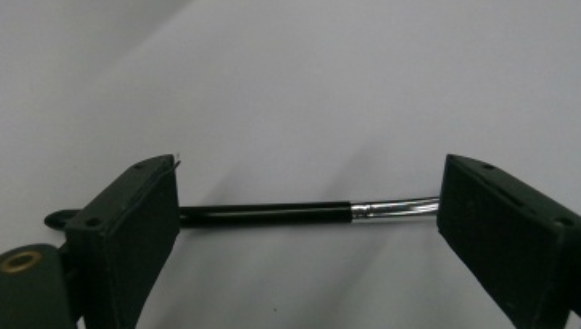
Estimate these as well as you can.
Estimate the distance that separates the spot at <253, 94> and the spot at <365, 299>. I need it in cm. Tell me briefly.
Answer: Between the spot at <253, 94> and the spot at <365, 299>, the distance is 8.5 cm.
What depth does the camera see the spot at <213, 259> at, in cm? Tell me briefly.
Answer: The camera sees the spot at <213, 259> at a depth of 11.3 cm.
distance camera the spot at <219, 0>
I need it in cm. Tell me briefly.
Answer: From the lens, the spot at <219, 0> is about 15.6 cm away.
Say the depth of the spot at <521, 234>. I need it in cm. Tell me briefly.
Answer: The z-distance from the camera to the spot at <521, 234> is 6.9 cm.
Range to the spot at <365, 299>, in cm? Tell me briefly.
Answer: The z-distance from the camera to the spot at <365, 299> is 11.1 cm.
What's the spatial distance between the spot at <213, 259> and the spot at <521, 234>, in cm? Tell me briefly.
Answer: From the spot at <213, 259> to the spot at <521, 234> it is 8.5 cm.
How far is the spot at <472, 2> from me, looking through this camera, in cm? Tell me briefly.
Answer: Along the camera's viewing axis, the spot at <472, 2> is 16.2 cm out.
